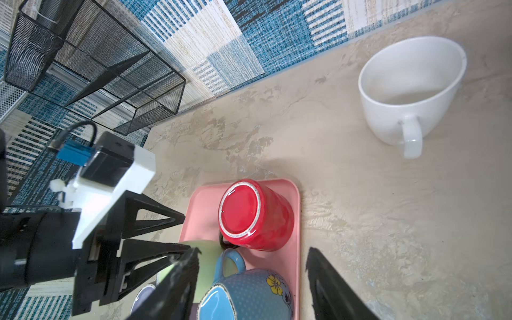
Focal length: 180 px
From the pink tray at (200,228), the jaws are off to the right as seen in the photo.
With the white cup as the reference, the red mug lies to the left in the picture.
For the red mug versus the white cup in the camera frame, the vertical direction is down.
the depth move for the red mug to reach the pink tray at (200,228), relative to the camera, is farther
